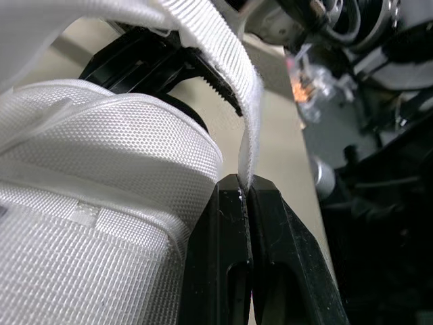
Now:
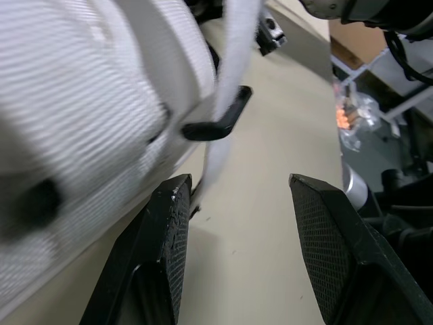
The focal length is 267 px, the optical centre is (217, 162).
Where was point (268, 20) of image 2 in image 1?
hidden
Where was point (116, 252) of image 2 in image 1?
on the gripper
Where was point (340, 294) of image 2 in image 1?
on the gripper
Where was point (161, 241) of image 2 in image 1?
on the gripper
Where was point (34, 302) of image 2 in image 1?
out of view
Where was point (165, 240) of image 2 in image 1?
on the gripper
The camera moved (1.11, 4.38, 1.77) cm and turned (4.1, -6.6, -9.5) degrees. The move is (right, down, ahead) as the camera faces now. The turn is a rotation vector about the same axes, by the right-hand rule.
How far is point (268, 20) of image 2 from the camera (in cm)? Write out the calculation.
Match in image 1: hidden, so can't triangulate
Depth by eye ≈ 15.2 cm
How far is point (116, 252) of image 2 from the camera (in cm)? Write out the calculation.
Match in image 1: it moves with the camera, so can't triangulate
Depth by eye ≈ 6.3 cm
